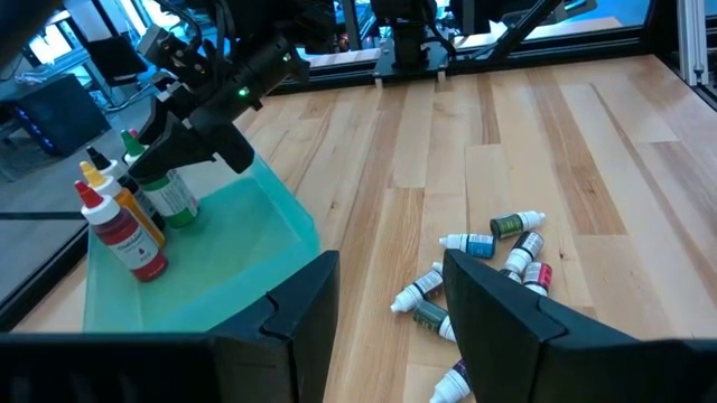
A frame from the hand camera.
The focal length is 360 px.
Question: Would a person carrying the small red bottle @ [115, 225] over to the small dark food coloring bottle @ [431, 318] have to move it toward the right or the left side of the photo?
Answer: Right

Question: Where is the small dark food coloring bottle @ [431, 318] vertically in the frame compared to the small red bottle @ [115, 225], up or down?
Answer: Down

